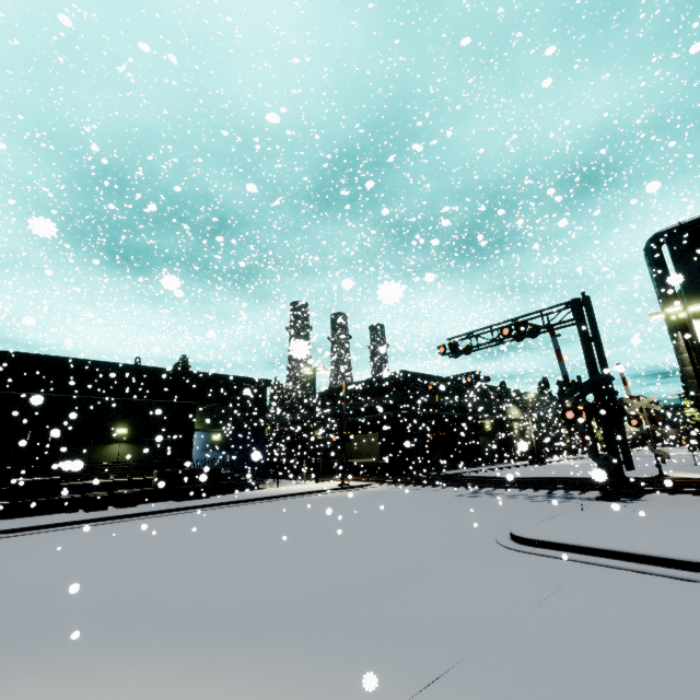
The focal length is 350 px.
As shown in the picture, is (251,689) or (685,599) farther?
(685,599)

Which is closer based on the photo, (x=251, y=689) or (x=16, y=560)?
(x=251, y=689)

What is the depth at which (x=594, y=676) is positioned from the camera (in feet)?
13.0

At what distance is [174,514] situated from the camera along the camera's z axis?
1762 centimetres

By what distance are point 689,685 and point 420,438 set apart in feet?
102

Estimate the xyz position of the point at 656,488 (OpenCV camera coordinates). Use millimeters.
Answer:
(14641, 6603, 16703)

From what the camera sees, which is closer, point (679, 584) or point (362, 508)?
point (679, 584)

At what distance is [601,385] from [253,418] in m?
31.5

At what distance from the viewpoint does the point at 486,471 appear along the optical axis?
37.3m

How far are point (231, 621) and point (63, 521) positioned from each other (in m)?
14.5

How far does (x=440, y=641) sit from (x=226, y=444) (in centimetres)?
3376

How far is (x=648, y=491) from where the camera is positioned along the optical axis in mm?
15469

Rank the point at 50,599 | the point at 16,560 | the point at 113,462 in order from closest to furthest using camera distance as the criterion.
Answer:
the point at 50,599 → the point at 16,560 → the point at 113,462

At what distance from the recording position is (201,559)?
30.9ft

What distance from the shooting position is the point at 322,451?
40062 millimetres

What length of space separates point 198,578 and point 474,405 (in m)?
44.5

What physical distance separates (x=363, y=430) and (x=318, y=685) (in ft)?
127

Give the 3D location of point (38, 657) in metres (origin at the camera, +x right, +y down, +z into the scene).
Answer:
(-4.36, 4.31, 4.90)

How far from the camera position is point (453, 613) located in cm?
564

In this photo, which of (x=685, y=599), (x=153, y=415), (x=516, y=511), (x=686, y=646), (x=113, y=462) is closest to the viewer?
(x=686, y=646)

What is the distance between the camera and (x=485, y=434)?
4784 cm

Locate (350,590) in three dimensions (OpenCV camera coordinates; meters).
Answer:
(0.01, 4.68, 6.82)

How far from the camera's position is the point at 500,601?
602 centimetres
